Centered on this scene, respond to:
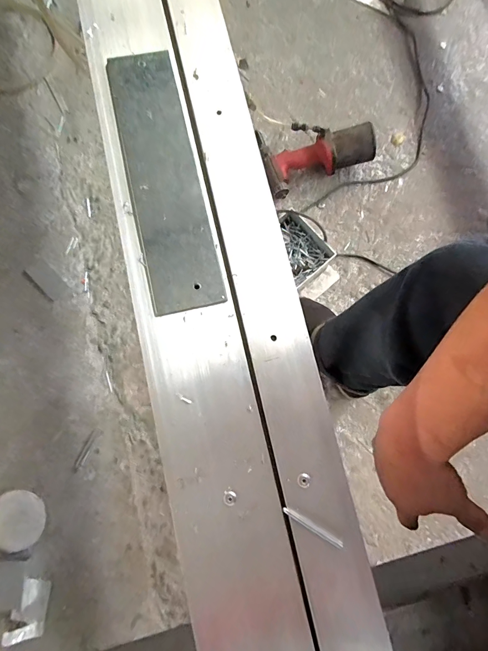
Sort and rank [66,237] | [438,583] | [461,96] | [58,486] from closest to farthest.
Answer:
1. [438,583]
2. [58,486]
3. [66,237]
4. [461,96]

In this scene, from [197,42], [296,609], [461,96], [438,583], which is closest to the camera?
[296,609]

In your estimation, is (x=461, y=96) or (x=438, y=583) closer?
(x=438, y=583)

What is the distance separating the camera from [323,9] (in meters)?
1.08

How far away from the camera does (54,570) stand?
0.74 metres

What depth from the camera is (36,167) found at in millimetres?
910

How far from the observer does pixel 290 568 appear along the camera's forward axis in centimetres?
25.4

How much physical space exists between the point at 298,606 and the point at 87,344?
2.369 ft

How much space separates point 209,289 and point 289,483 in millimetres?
166

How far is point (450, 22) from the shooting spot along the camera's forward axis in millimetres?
1011

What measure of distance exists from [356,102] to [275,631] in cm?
120.2

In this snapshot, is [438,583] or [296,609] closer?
[296,609]

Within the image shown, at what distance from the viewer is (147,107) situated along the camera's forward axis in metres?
0.31

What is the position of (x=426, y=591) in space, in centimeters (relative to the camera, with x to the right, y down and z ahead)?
(19.0, 27.8, 35.8)

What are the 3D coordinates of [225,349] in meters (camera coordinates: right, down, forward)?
(-0.015, 0.020, 0.282)

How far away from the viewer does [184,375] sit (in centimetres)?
27.4

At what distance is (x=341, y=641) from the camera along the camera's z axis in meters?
0.25

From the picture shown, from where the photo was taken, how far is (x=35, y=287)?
0.84 meters

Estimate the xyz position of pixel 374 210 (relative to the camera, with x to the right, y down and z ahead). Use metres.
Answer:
(0.340, -0.300, 0.894)

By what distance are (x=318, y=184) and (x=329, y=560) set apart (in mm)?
850

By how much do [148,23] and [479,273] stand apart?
403mm

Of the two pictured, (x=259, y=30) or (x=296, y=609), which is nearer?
(x=296, y=609)

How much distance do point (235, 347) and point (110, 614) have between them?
2.594ft
